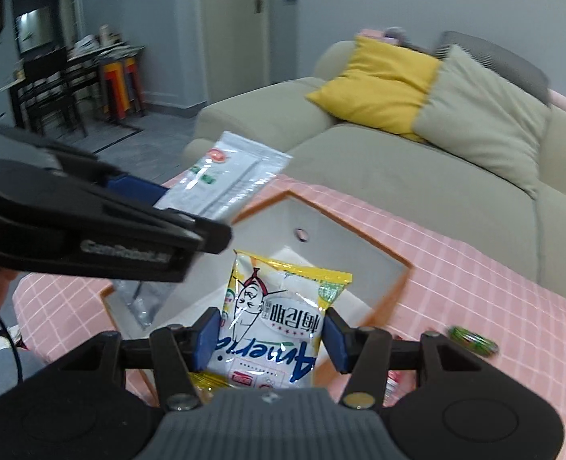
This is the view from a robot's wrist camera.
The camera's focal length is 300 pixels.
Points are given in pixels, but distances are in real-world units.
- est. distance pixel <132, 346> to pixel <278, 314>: 6.2 centimeters
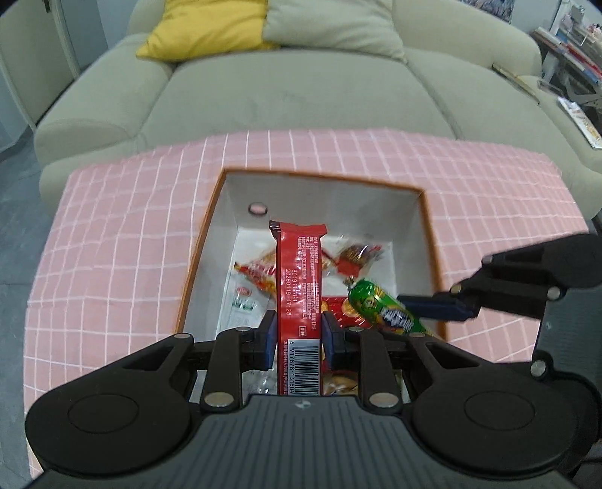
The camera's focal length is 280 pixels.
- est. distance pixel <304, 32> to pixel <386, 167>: 49.8 centimeters
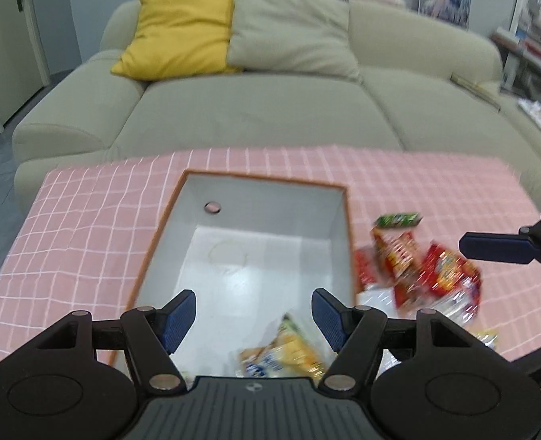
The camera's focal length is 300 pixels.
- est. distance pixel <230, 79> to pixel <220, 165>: 39.5 centimeters
